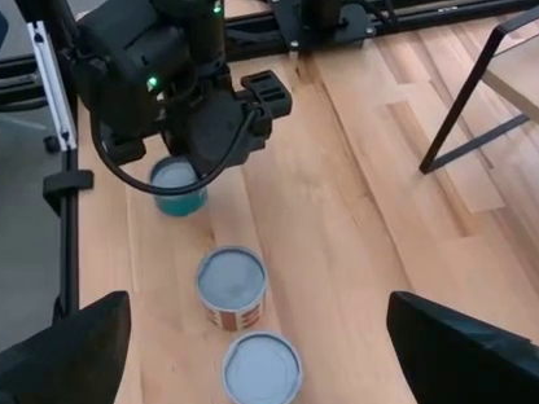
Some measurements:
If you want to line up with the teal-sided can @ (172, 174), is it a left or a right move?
left
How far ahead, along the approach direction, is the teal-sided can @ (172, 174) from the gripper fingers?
approximately 363 millimeters
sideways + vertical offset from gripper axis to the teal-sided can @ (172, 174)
left: 70 millimeters / down: 45 millimeters
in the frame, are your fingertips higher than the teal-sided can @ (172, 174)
no
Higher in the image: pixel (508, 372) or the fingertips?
the fingertips
